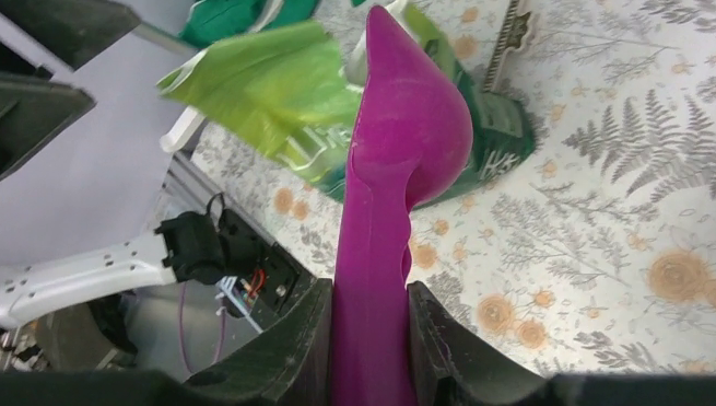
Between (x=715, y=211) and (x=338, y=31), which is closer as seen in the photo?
(x=715, y=211)

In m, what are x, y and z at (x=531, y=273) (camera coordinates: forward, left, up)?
(0.477, -0.179, -0.072)

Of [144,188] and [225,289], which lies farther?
[144,188]

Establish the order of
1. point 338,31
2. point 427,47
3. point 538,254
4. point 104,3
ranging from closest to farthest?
point 104,3 → point 427,47 → point 538,254 → point 338,31

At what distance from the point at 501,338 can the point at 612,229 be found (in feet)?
0.513

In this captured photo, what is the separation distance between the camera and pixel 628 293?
0.421 m

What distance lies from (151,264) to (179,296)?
27.4 centimetres

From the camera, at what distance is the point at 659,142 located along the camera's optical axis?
1.392 feet

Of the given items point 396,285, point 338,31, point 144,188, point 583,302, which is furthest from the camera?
point 144,188

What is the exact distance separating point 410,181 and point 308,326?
7.8cm

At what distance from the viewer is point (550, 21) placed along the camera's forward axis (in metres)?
0.503

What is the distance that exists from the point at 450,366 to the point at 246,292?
690 millimetres

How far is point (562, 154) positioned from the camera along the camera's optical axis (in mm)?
475

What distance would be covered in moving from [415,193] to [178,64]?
0.782 m

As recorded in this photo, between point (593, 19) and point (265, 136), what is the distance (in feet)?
1.143

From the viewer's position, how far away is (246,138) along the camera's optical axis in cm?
40.7

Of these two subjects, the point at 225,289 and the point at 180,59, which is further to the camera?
the point at 180,59

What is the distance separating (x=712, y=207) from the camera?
1.287 ft

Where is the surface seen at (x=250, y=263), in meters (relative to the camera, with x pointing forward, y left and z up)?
(0.700, 0.158, -0.089)

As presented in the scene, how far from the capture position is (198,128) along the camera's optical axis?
34.30 inches

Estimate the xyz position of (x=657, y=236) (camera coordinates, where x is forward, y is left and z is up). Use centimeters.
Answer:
(41.3, -27.0, -3.0)

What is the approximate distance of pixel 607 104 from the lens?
0.456 meters

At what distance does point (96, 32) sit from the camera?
1.012ft
